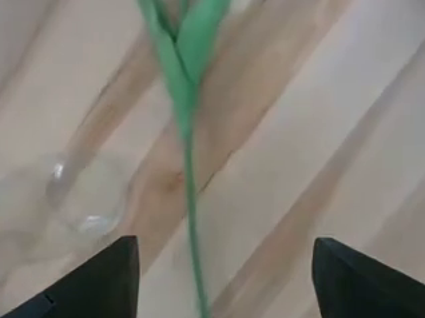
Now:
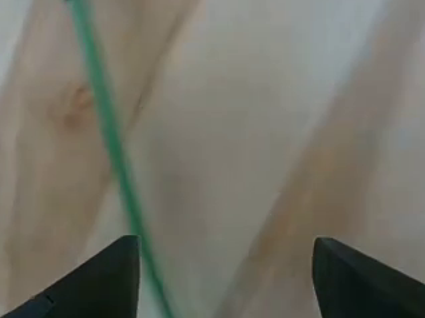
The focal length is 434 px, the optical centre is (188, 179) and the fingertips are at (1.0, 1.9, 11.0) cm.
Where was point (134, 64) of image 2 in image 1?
[208, 165]
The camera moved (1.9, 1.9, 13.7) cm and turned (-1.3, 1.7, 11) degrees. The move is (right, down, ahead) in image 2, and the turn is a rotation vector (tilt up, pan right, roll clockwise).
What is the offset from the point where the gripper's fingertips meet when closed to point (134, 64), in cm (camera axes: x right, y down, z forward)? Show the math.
Same point in image 1: (208, 165)
Lens distortion: small
With the camera's turn undone = (208, 165) rotated by (1.3, -1.7, -11) degrees = (191, 153)
Shift in y = 153 - 64 = 89 px
Pixels from centre = 153 - 179 = -26 px
Depth = (focal length * move down - pixels from centre * move ahead) / shift = (434 * 1.9 - (-26) * 13.7) / 89 = (824.6 - (-356.2)) / 89 = 1180.8 / 89 = 13.3 cm
Right of the camera = (x - centre x) * depth / focal length = (134 - 188) * 13.3 / 434 = -1.7 cm
Down from the camera = (y - centre y) * depth / focal length = (64 - 179) * 13.3 / 434 = -3.5 cm
From the fingertips = (right, down, depth) - fingertips = (-1.7, -3.5, 13.3) - (1.0, 1.9, 11.0) = (-2.7, -5.4, 2.3) cm
Between the fingers? no
